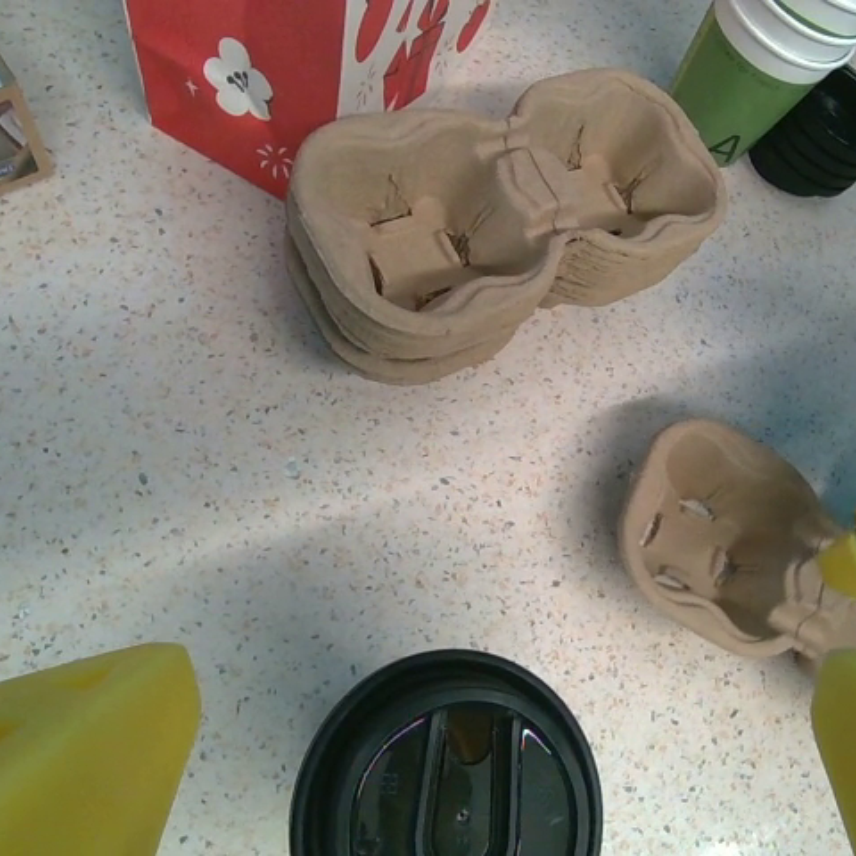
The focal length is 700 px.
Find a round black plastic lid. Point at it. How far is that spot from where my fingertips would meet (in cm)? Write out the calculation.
Where the fingertips would meet: at (503, 682), depth ~ 9.3 cm
Round black plastic lid: at (452, 757), depth ~ 19.1 cm
Forward = object depth - fingertip depth = 19.1 - 9.3 = 9.8 cm
Right of the fingertips ~ -1.3 cm
Down from the fingertips ~ 5.7 cm
Distance = sqrt(forward**2 + right**2 + down**2) = sqrt(9.8**2 + (-1.3)**2 + 5.7**2) = 11.4 cm
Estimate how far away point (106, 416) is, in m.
0.309
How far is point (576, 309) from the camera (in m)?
0.406
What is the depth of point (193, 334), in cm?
33.4
